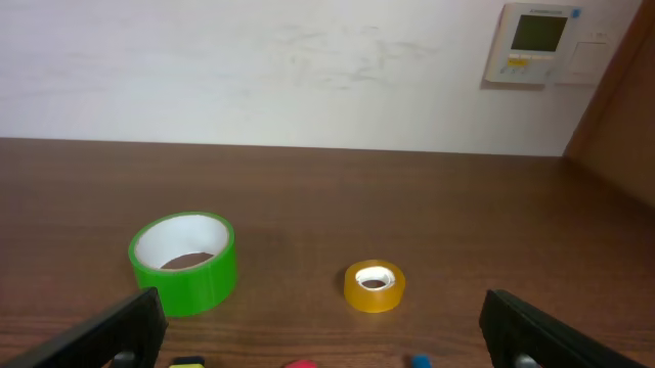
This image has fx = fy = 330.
<question>Under 10 centimeters from my fingertips to the yellow tape roll at (x=374, y=286)? Return a boolean.</question>
<answer>false</answer>
<question>Give the distance from the end effector fingertips to the green tape roll at (x=187, y=233).</question>
<answer>28 centimeters</answer>
